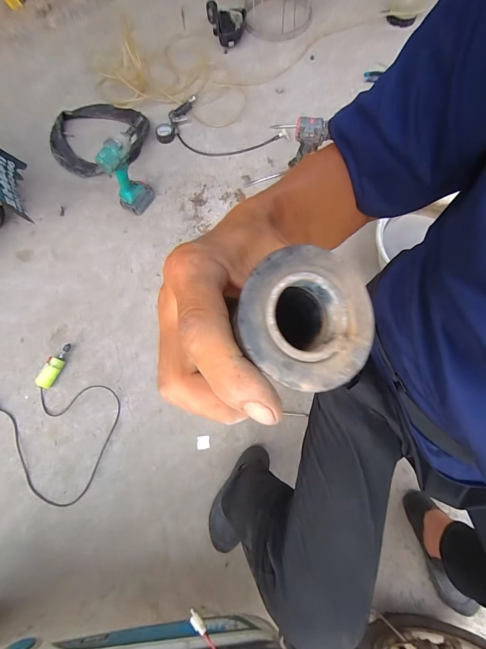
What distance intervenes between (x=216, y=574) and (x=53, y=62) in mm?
1864

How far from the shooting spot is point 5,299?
36.87 inches

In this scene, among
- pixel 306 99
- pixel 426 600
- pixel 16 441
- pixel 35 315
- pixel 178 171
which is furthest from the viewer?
pixel 306 99

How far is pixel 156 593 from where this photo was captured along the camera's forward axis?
709 mm

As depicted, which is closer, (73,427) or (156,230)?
(73,427)

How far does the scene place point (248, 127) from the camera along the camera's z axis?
113.4cm

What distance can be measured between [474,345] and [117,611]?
0.960 meters

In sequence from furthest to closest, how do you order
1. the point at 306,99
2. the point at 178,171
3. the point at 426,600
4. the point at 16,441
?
the point at 306,99, the point at 178,171, the point at 16,441, the point at 426,600

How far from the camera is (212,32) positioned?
1.228 metres

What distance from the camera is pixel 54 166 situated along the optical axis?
3.553ft

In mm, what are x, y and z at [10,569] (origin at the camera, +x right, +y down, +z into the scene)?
(-578, 609, 725)

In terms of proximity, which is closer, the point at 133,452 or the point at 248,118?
the point at 133,452

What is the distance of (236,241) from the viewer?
0.154 meters

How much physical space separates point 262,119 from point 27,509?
1.489m

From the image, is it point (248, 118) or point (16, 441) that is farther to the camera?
point (248, 118)

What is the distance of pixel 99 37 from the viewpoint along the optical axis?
1.075m

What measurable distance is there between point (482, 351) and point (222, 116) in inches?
50.18

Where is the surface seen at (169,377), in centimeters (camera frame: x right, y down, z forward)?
(-3.5, 2.5, 13.7)

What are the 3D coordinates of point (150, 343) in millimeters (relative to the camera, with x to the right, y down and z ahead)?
(-280, 58, 885)

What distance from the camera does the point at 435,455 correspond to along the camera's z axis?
38.6 cm

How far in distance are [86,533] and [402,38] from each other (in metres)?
2.125

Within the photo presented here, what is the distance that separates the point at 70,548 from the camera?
2.439 feet

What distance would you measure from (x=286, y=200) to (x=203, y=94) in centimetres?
126.4
